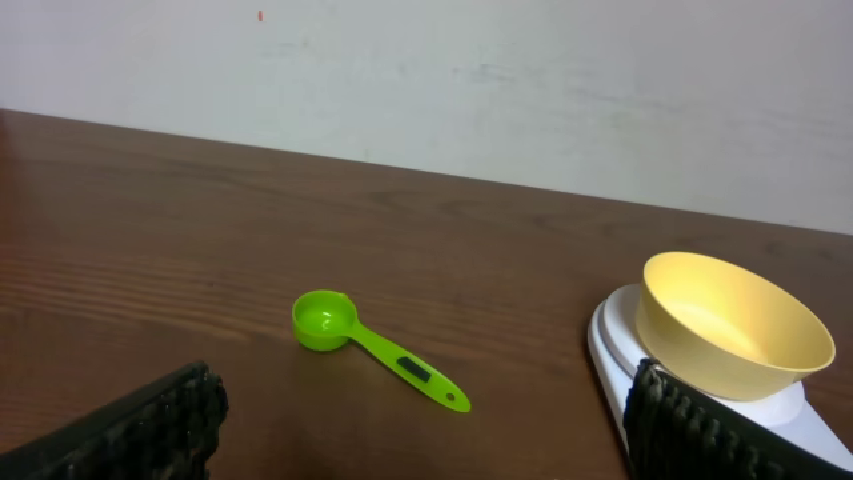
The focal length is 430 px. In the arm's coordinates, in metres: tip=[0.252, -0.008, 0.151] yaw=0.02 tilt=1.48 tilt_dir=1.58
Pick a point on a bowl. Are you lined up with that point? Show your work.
Bowl: pixel (729, 332)
Going straight down, the gripper lands: below the image
Gap right in the image ~ 0.252 m
Gap up in the image ~ 0.183 m
Image right, in the arm's axes = (cos(yaw), sin(yaw)) = (cos(0.02), sin(0.02)) = (1.000, 0.020)
Image up, in the arm's axes = (-sin(yaw), cos(yaw)) = (-0.020, 1.000)
Move = gap right * image right + gap up * image up = 0.252 * (1.000, 0.020) + 0.183 * (-0.020, 1.000) = (0.248, 0.188) m
New position = tip + move = (0.252, -0.008) + (0.248, 0.188) = (0.500, 0.180) m
Distance to move = sqrt(0.248**2 + 0.188**2) = 0.311 m
Lined up (within 0.02 m)? 0.311 >= 0.02, so no
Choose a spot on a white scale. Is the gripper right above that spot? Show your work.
White scale: pixel (780, 412)
Going straight down, the gripper lands: below the image
Gap right in the image ~ 0.255 m
Gap up in the image ~ 0.122 m
Image right, in the arm's axes = (cos(yaw), sin(yaw)) = (cos(0.02), sin(0.02)) = (1.000, 0.020)
Image up, in the arm's axes = (-sin(yaw), cos(yaw)) = (-0.020, 1.000)
Move = gap right * image right + gap up * image up = 0.255 * (1.000, 0.020) + 0.122 * (-0.020, 1.000) = (0.253, 0.127) m
New position = tip + move = (0.252, -0.008) + (0.253, 0.127) = (0.505, 0.119) m
Distance to move = sqrt(0.253**2 + 0.127**2) = 0.283 m
Lined up (within 0.02 m)? 0.283 >= 0.02, so no
